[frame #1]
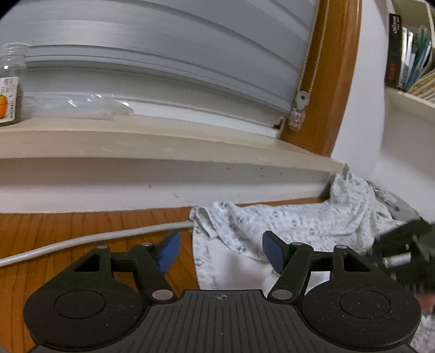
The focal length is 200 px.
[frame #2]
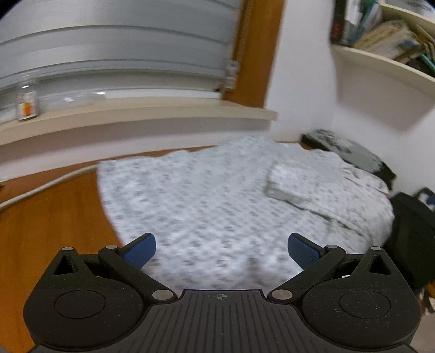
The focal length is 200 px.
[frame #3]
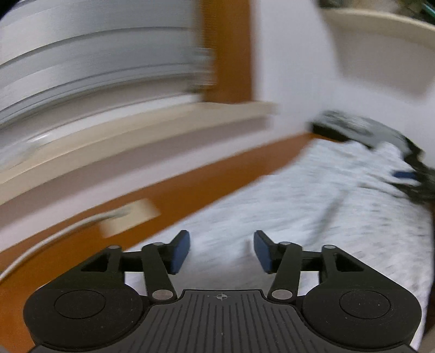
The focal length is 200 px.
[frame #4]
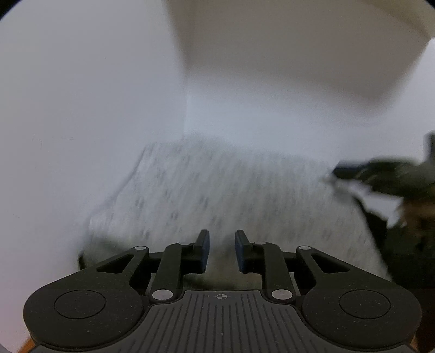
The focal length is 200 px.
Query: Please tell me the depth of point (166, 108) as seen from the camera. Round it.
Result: Roughly 11 in
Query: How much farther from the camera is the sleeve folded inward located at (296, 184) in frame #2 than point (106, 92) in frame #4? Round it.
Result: 9 in
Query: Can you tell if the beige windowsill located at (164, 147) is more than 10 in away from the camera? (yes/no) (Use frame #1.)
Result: No
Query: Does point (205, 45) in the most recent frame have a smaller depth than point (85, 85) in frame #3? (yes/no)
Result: No
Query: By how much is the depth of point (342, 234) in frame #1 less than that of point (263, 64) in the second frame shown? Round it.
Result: 6 in
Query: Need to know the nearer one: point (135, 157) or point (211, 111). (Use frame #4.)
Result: Point (135, 157)
